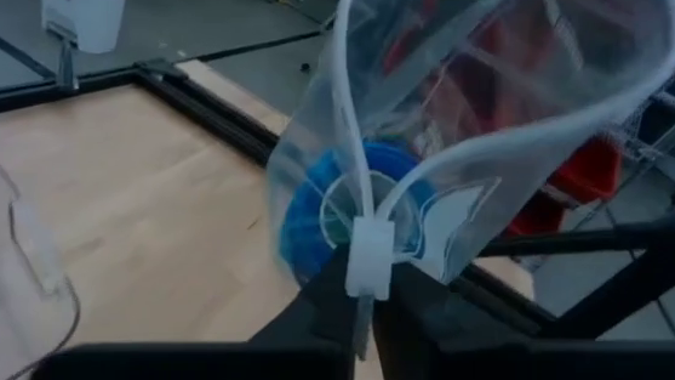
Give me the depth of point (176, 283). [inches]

About 14.5 inches from the camera.

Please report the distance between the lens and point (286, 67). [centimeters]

I'd estimate 305.6 centimeters.

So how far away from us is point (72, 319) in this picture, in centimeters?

Its depth is about 30.0 centimeters.

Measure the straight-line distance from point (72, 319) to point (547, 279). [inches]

That's roughly 94.6 inches.

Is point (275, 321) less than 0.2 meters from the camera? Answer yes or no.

yes

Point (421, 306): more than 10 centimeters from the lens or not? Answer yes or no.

no

